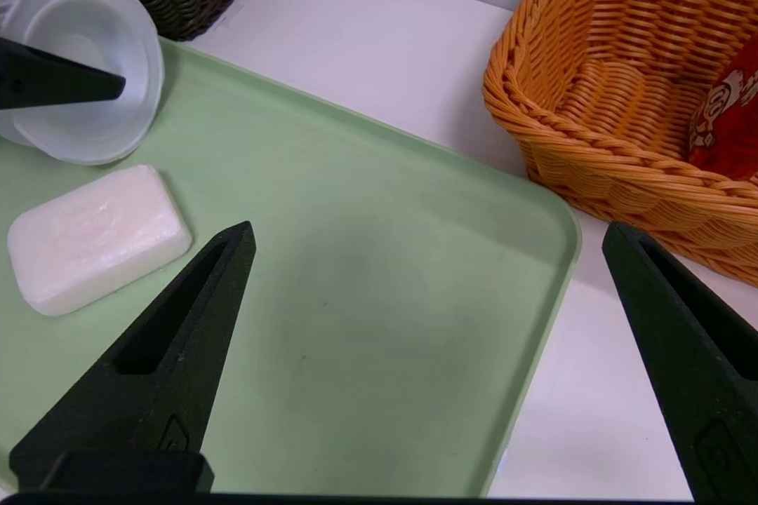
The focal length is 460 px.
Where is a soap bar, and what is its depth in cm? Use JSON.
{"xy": [105, 233], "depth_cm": 24.3}
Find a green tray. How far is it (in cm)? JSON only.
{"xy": [417, 246], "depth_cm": 27.0}
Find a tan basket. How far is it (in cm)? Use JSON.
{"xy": [604, 69], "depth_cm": 31.9}
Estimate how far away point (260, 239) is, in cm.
27.3
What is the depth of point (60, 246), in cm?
23.9
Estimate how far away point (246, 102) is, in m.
0.323
